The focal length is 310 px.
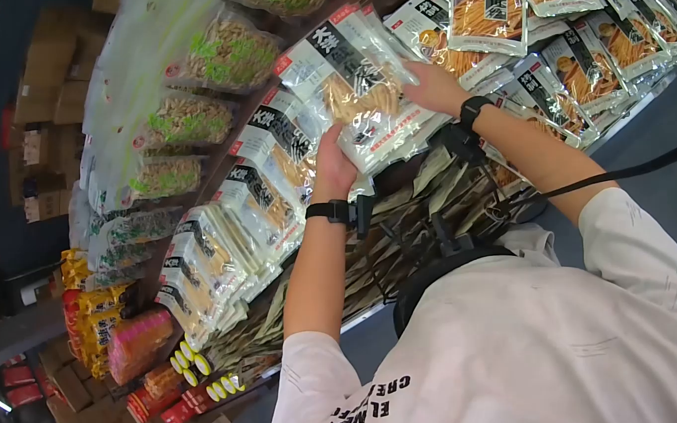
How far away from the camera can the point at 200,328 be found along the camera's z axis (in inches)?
40.25

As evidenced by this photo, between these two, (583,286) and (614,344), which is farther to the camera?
(583,286)

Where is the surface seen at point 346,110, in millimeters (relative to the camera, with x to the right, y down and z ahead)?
(11, -181, 527)

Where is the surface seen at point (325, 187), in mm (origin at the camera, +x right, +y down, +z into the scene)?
(-20, -38, 475)

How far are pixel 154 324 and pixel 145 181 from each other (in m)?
0.749

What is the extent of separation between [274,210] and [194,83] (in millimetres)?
382

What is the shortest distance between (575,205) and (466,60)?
0.355 metres

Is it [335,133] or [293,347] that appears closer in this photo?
[293,347]

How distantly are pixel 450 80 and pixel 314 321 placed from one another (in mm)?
407

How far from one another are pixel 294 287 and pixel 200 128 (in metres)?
0.404

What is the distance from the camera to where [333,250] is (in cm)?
43.3

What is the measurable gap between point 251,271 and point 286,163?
31.0 centimetres

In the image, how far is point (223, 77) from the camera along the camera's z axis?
504 millimetres

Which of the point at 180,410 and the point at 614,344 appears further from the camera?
the point at 180,410

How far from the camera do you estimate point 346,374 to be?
12.49 inches

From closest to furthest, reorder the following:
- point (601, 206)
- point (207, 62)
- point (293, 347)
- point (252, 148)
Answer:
point (601, 206) < point (293, 347) < point (207, 62) < point (252, 148)

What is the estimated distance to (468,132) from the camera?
0.387 metres

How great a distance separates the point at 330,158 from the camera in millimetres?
494

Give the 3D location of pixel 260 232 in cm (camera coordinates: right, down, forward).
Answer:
(-21.3, 5.5, 81.1)

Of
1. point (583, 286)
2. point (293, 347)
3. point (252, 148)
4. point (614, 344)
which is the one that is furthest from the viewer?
point (252, 148)

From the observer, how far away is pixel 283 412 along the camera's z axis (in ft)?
0.872

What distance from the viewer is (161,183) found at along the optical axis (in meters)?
0.614

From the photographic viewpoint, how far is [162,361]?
4.342ft
